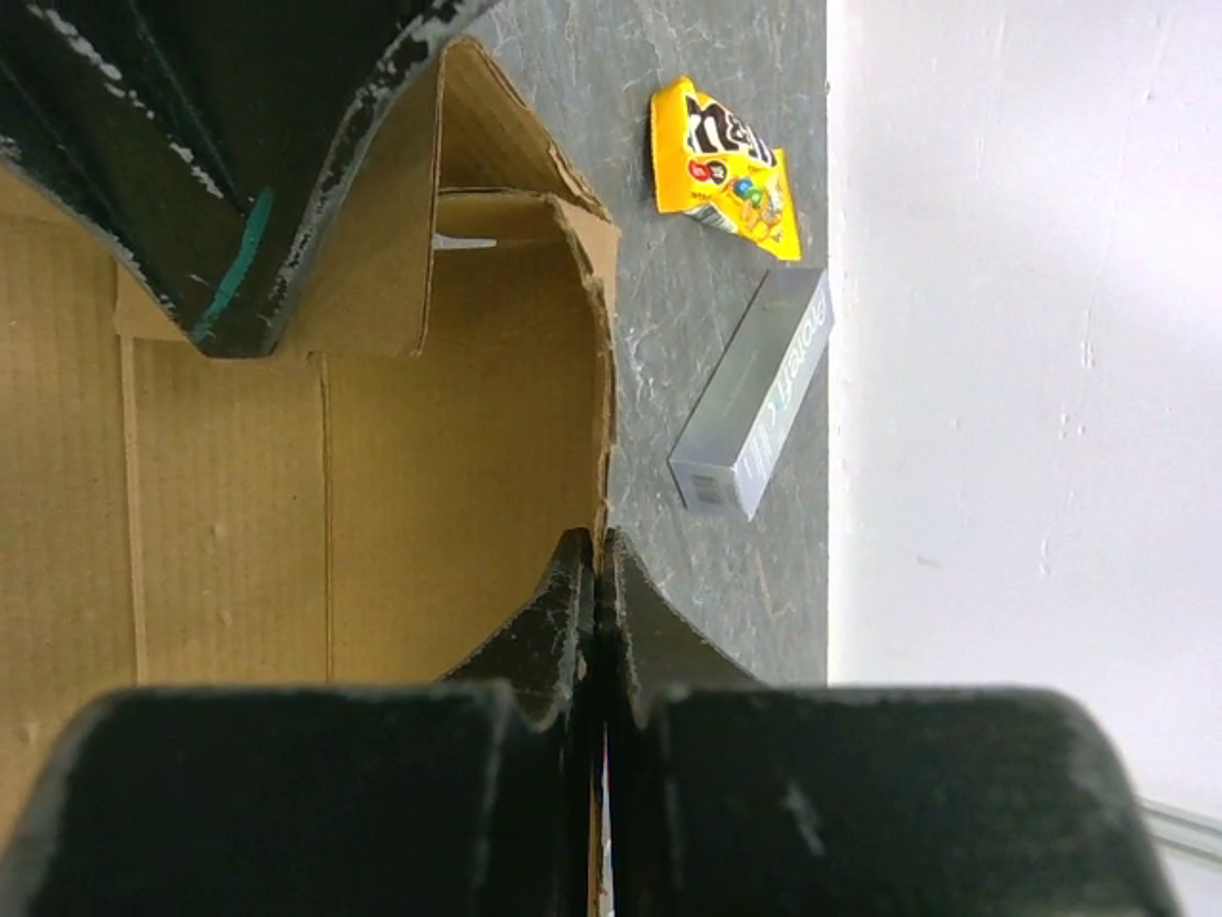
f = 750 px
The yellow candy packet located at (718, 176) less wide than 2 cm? No.
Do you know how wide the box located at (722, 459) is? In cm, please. Just about 5.2 cm.
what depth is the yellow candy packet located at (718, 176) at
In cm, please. Roughly 33.4 cm from the viewpoint.
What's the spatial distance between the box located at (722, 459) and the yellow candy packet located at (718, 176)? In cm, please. That's roughly 13.5 cm.
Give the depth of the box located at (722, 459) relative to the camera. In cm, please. Around 37.9 cm.
